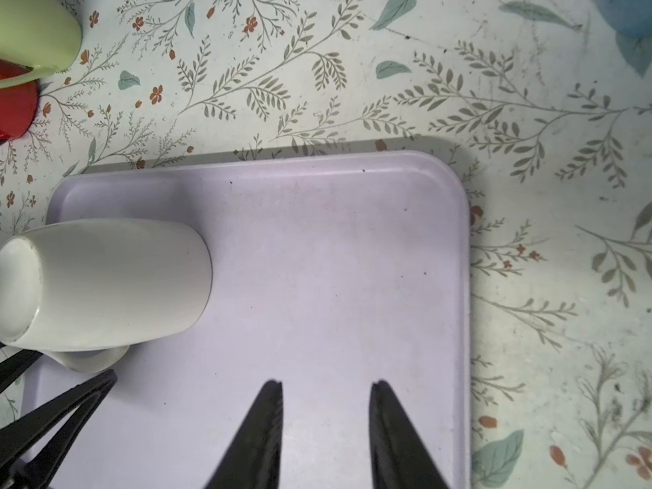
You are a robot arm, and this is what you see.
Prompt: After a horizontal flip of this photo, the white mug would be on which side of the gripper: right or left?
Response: right

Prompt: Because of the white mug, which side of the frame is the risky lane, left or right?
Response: left

